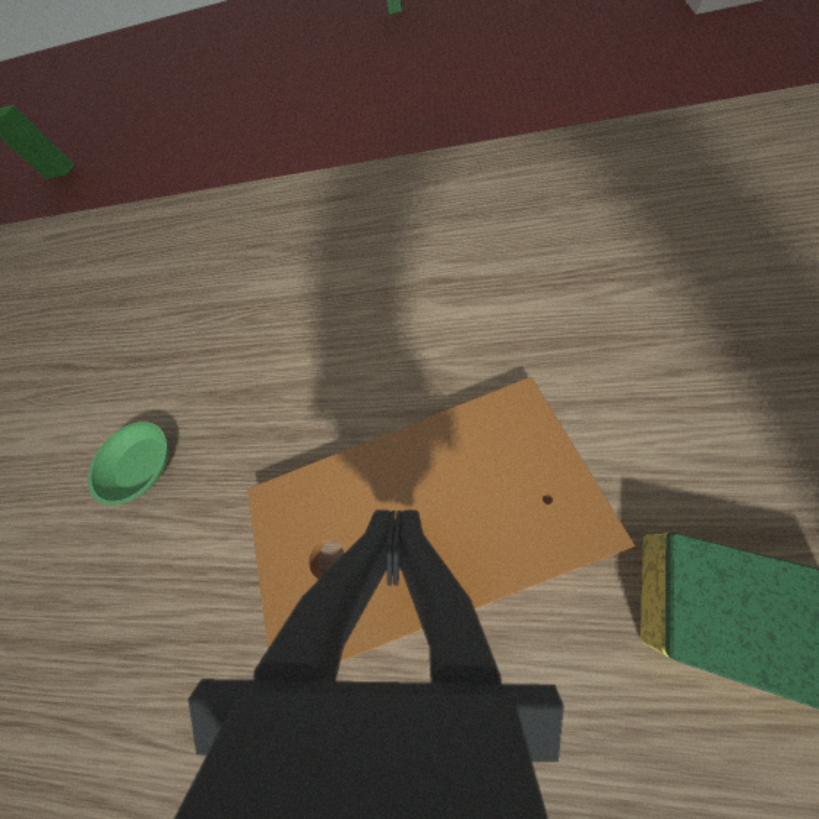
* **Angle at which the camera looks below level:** 65°
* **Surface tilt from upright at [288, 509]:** 90°
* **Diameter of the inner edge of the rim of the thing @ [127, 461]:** 60 mm
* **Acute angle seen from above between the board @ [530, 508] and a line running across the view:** 20°
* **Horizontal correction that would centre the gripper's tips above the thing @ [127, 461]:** 225 mm
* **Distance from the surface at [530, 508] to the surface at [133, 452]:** 308 mm
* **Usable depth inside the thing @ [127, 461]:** 11 mm
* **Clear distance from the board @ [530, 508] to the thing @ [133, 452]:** 76 mm
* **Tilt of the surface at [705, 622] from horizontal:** 0°
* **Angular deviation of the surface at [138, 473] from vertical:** 90°
